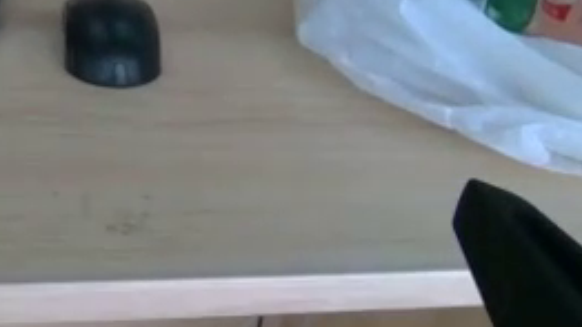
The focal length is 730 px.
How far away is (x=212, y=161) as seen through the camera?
31.9cm

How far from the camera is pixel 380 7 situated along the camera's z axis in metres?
0.381

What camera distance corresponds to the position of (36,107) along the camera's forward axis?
33.0 cm

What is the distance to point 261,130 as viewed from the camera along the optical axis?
352 millimetres

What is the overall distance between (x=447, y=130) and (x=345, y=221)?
11.2cm

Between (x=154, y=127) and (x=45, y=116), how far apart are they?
2.00 inches

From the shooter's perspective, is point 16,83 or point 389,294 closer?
point 389,294

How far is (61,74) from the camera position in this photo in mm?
365

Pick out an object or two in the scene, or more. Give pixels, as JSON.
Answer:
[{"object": "bag", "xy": [576, 43]}]

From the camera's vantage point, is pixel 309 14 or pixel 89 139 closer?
pixel 89 139

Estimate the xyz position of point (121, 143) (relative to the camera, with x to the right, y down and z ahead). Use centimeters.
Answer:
(-7.5, -0.9, 31.7)

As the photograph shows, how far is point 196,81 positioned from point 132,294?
172mm

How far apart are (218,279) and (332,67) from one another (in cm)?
20.9

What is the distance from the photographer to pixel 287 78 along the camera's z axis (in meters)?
0.408

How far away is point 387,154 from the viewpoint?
355 millimetres

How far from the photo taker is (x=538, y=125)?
1.171 ft

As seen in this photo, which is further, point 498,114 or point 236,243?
point 498,114

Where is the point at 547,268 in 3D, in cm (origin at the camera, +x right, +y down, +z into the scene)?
(3.6, 1.6, 11.4)
